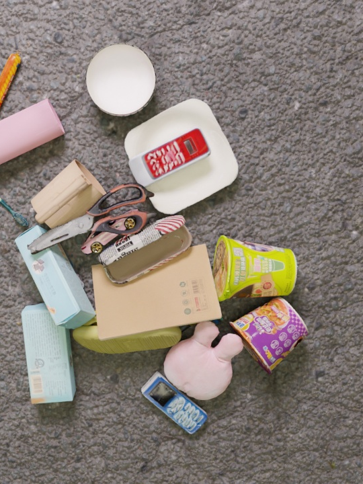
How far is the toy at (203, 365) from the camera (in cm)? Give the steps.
Endpoints: (215, 325), (181, 391)
True size ≈ 13.0 cm
Apparent size = √((215 - 181)² + (391 - 325)²) = 74 px
Focal length ≈ 620 px
Depth = focal length · true size / apparent size = 620 · 13.0 / 74 = 108.9 cm
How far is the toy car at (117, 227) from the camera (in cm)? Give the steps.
Endpoints: (81, 249), (146, 212)
True size ≈ 12.9 cm
Apparent size = √((146 - 81)² + (249 - 212)²) = 75 px
Depth = focal length · true size / apparent size = 620 · 12.9 / 75 = 106.6 cm
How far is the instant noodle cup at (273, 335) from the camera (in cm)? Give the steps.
Endpoints: (230, 321), (270, 373)
True size ≈ 11.1 cm
Apparent size = √((270 - 230)² + (373 - 321)²) = 66 px
Depth = focal length · true size / apparent size = 620 · 11.1 / 66 = 104.3 cm
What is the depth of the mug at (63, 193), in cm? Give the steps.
Endpoints: (38, 223), (91, 174)
True size ≈ 12.1 cm
Apparent size = √((91 - 38)² + (223 - 174)²) = 72 px
Depth = focal length · true size / apparent size = 620 · 12.1 / 72 = 104.2 cm
